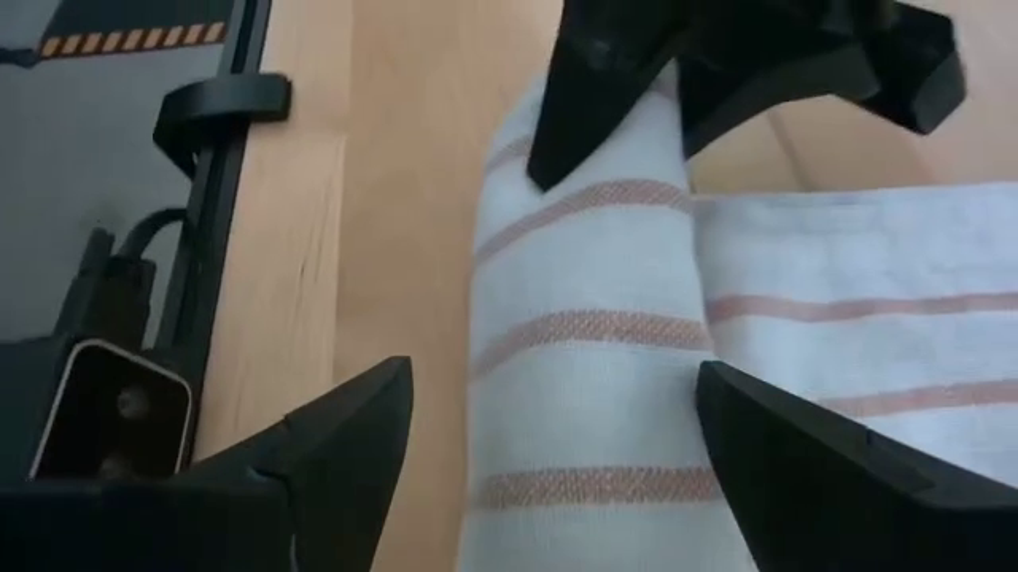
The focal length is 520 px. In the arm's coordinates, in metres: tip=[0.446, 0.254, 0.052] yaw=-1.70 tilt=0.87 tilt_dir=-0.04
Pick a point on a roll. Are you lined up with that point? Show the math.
Roll: pixel (589, 350)
Where the gripper would land if lowered vertically: (561, 375)
Error right in the image ≈ 0.007 m
Error up in the image ≈ 0.004 m
Image right, in the arm's axes = (cos(yaw), sin(yaw)) = (cos(-1.70), sin(-1.70)) = (-0.129, -0.992)
Image up, in the arm's axes = (-sin(yaw), cos(yaw)) = (0.992, -0.129)
Move = error right × image right + error up × image up = 0.007 × (-0.129, -0.992) + 0.004 × (0.992, -0.129) = (0.003, -0.007) m
Goal = tip + move = (0.446, 0.254) + (0.003, -0.007) = (0.449, 0.247) m
Distance to move = √(0.003² + (-0.007)²) = 0.008 m
Lined up (within 0.02 m)? 0.008 < 0.02, so yes
